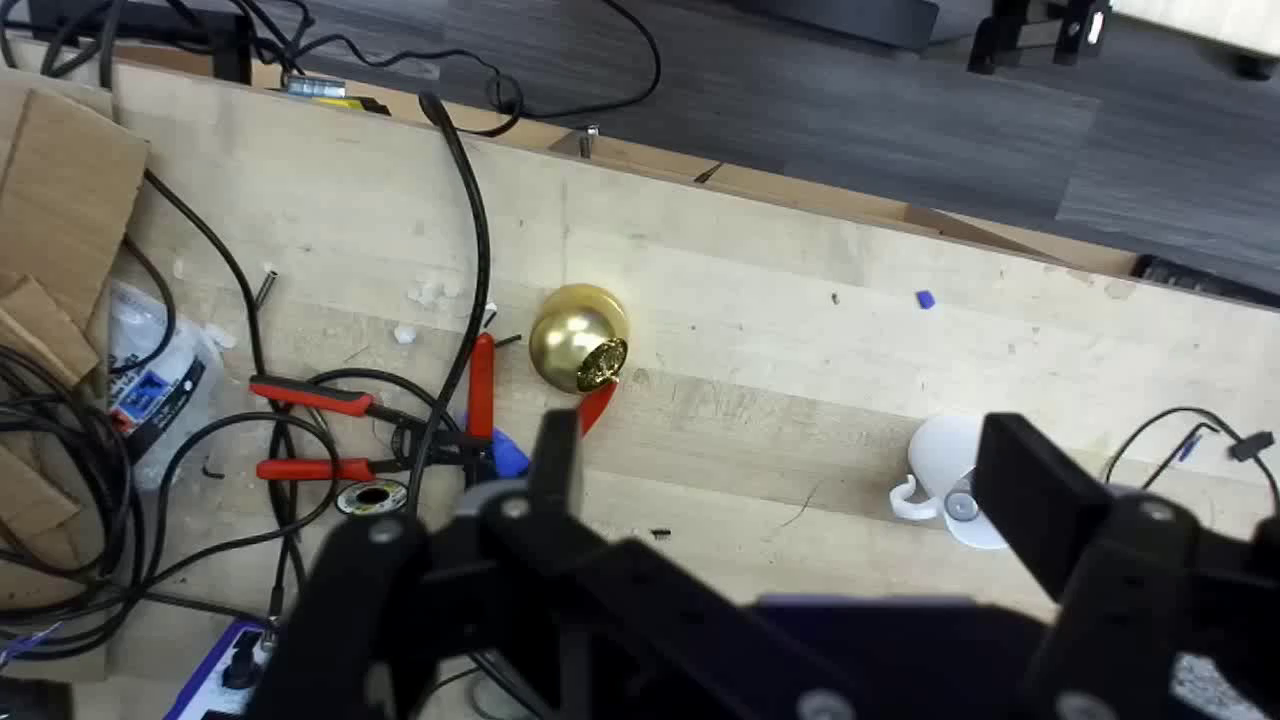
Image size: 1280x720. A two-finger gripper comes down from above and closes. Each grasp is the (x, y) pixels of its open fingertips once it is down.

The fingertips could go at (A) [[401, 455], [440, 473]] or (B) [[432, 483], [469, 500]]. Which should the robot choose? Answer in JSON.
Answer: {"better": "A", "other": "finger_hits_object"}

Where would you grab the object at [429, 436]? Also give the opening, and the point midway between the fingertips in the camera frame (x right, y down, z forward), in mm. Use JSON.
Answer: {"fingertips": [[404, 438], [446, 450]], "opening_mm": 31, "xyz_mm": [-161, 61, 543]}

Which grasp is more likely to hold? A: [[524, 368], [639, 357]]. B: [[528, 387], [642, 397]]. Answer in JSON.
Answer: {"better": "A", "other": "slips"}

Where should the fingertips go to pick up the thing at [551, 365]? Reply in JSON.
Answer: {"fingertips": [[517, 328], [641, 351]]}

